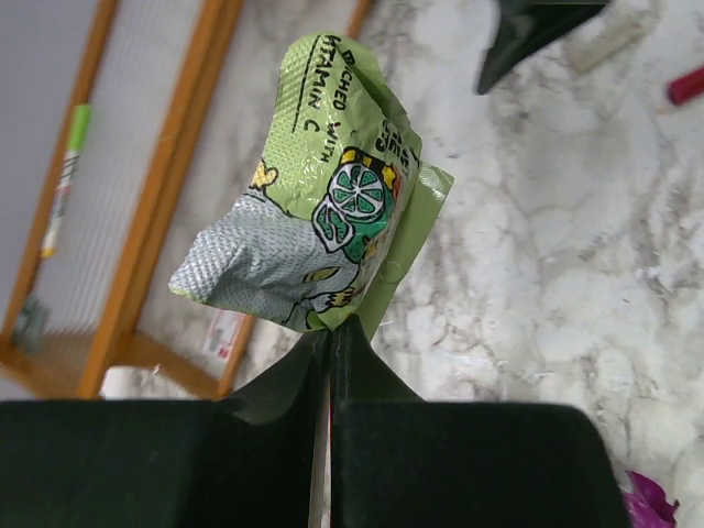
Operator: Estimate the distance between the camera and the small light-green snack packet at pixel 319,226. (in inches) Tell me briefly.
Robot: About 4.4 inches from the camera.
Operator: How far apart, point to point, are the small light-green snack packet at pixel 319,226 and point 506,303 (inches)? Answer in a sentence.
Robot: My estimate is 12.5 inches.
Operator: Which object, point 127,506 or point 556,339, has more distance to the camera? Answer in a sentence.
Robot: Point 556,339 is further.
